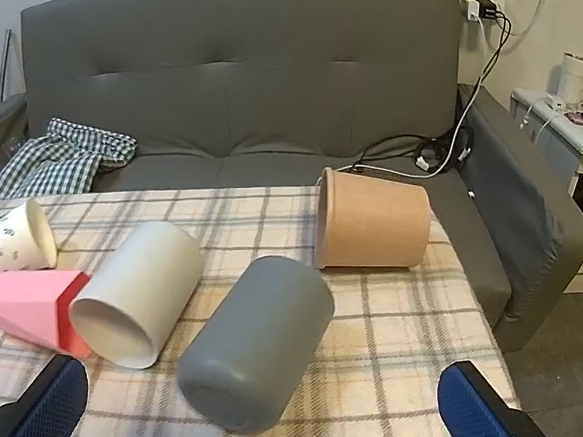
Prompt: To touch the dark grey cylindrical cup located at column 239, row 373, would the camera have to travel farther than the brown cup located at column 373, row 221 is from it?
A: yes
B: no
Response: B

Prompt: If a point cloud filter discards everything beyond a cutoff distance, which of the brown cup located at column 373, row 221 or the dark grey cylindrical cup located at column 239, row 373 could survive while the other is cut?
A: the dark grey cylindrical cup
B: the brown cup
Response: A

